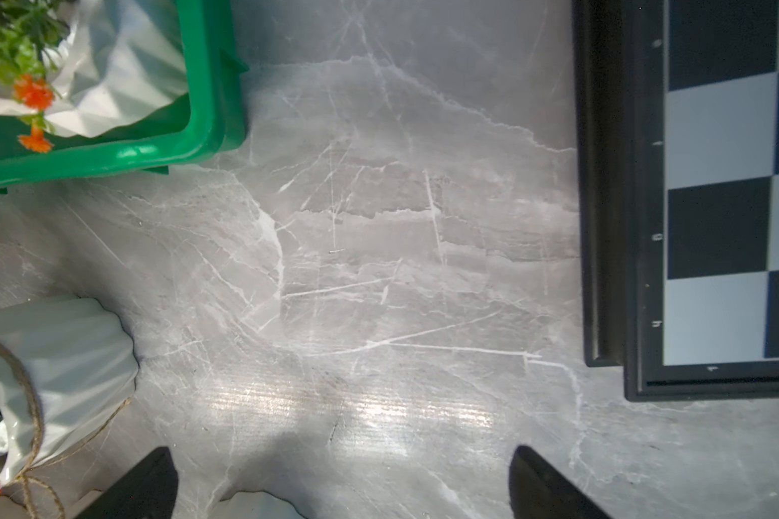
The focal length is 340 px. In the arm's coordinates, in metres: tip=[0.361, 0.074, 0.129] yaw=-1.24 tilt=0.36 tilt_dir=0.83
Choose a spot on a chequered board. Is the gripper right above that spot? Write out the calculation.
Chequered board: pixel (729, 224)
Where the gripper would land: (379, 332)
Gap right in the image ≈ 0.144 m
Gap up in the image ≈ 0.064 m
Image right, in the arm's axes = (cos(yaw), sin(yaw)) = (cos(-1.24), sin(-1.24)) = (0.325, -0.946)
Image up, in the arm's axes = (-sin(yaw), cos(yaw)) = (0.946, 0.325)
Move = gap right · image right + gap up · image up = 0.144 · (0.325, -0.946) + 0.064 · (0.946, 0.325) = (0.107, -0.115) m
New position = tip + move = (0.361, 0.074) + (0.107, -0.115) = (0.468, -0.041) m
Length of the move = √(0.107² + (-0.115)²) = 0.157 m
Lined up (within 0.02 m)? 0.157 ≥ 0.02, so no
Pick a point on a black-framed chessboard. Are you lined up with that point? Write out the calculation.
Black-framed chessboard: pixel (705, 58)
Where the gripper would land: (379, 332)
Gap right in the image ≈ 0.128 m
Gap up in the image ≈ 0.122 m
Image right, in the arm's axes = (cos(yaw), sin(yaw)) = (cos(-1.24), sin(-1.24)) = (0.325, -0.946)
Image up, in the arm's axes = (-sin(yaw), cos(yaw)) = (0.946, 0.325)
Move = gap right · image right + gap up · image up = 0.128 · (0.325, -0.946) + 0.122 · (0.946, 0.325) = (0.157, -0.081) m
New position = tip + move = (0.361, 0.074) + (0.157, -0.081) = (0.518, -0.007) m
Length of the move = √(0.157² + (-0.081)²) = 0.177 m
Lined up (within 0.02 m)? 0.177 ≥ 0.02, so no
